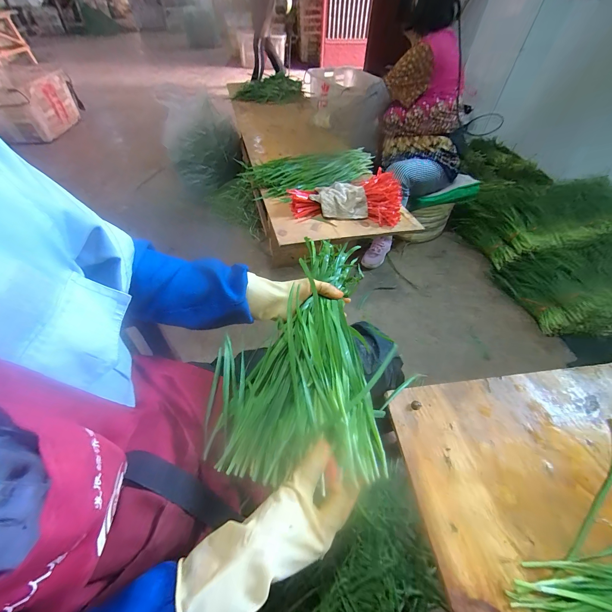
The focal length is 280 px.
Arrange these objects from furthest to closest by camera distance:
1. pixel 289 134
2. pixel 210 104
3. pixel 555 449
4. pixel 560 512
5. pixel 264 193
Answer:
pixel 210 104 > pixel 289 134 > pixel 264 193 > pixel 555 449 > pixel 560 512

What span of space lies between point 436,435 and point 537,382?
0.673ft

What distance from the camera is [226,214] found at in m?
1.626

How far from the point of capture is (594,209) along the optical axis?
1314mm

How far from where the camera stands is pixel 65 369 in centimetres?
20.1

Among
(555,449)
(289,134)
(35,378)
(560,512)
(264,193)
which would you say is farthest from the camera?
(289,134)

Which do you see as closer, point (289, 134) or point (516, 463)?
point (516, 463)

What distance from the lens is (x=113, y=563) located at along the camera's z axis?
0.272 metres

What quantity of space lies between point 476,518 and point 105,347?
17.69 inches

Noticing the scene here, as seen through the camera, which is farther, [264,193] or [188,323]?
[264,193]

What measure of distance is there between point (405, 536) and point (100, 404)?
714 mm

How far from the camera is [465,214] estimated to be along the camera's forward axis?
1437mm

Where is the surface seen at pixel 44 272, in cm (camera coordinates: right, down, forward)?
(-18.6, -2.4, 19.7)

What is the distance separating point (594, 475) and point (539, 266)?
1.121m

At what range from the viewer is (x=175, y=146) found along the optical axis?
5.168ft

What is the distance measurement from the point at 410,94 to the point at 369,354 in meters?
1.130

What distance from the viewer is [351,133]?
134.5cm

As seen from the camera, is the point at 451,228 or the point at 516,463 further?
the point at 451,228

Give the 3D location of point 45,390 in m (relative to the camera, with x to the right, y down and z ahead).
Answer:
(-0.175, 0.057, 0.185)

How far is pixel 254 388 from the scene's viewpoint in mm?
398

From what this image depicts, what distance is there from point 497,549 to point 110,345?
0.462 meters

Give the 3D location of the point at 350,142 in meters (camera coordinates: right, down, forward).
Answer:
(0.222, -0.813, 1.377)

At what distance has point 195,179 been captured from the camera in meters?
1.648
